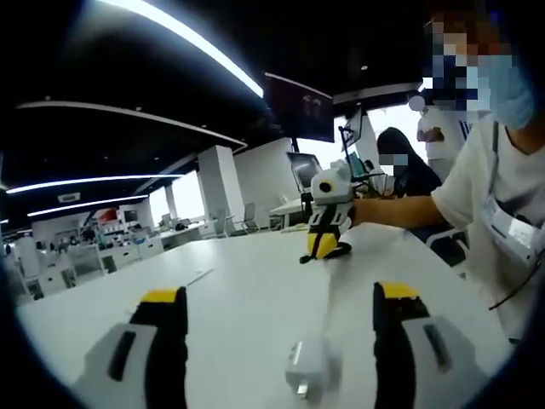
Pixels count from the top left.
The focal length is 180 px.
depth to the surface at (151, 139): 120.9 inches
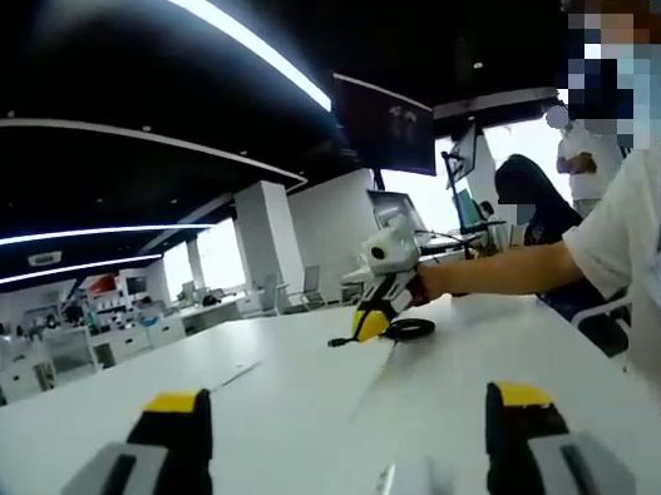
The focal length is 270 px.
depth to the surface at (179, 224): 210.4 inches
